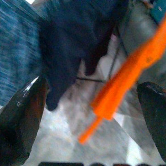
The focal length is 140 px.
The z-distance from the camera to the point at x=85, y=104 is 97.6 cm.
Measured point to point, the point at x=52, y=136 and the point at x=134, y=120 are 59.2 cm apart.
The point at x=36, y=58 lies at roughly 30.9 cm from the camera.
